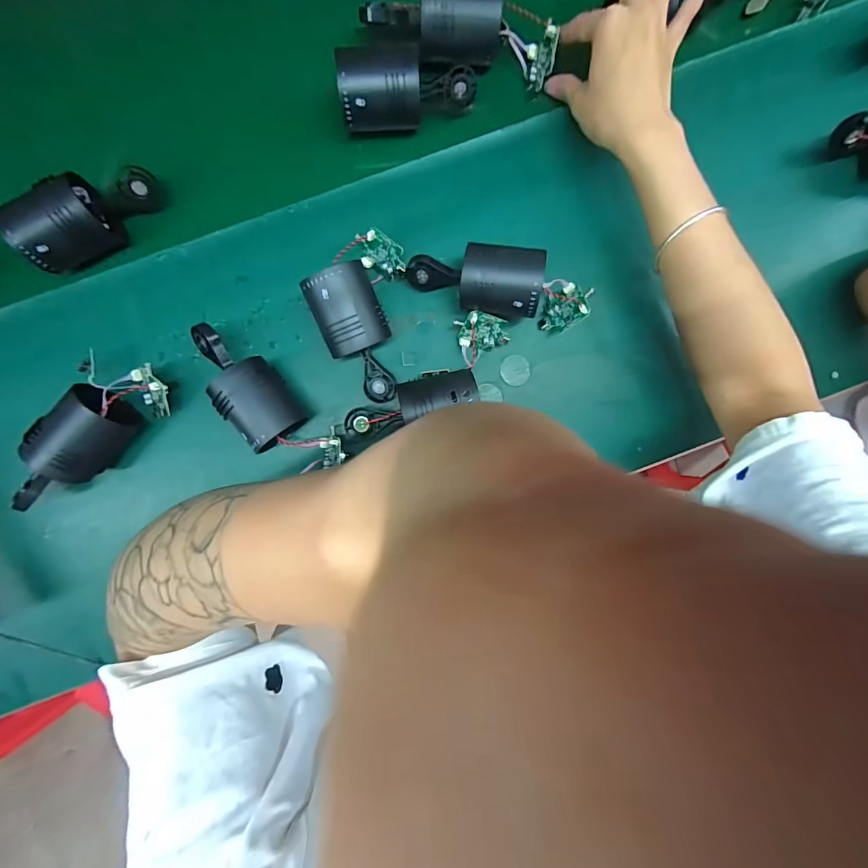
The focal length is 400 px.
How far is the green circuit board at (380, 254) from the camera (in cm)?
35.3
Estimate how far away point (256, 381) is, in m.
0.316
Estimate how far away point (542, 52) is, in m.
0.349
